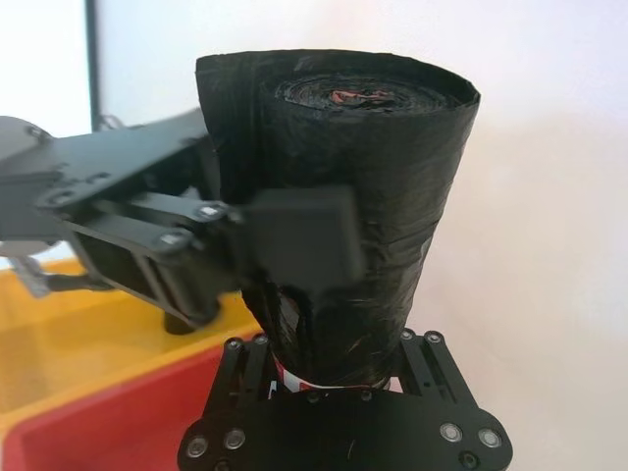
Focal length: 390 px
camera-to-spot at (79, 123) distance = 76.9 cm
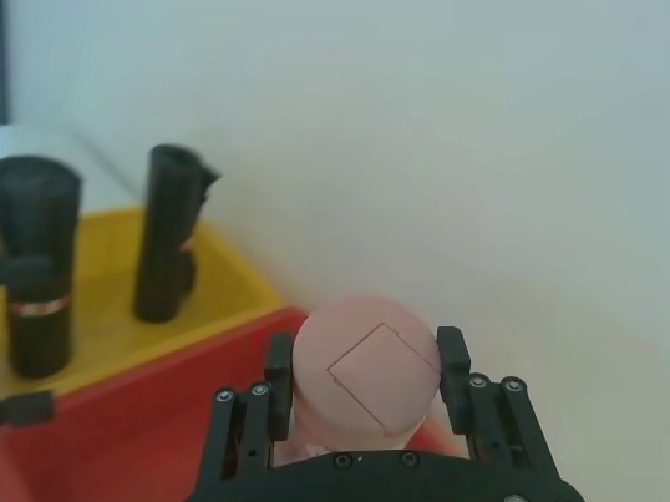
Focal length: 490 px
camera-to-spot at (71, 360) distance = 39.1 cm
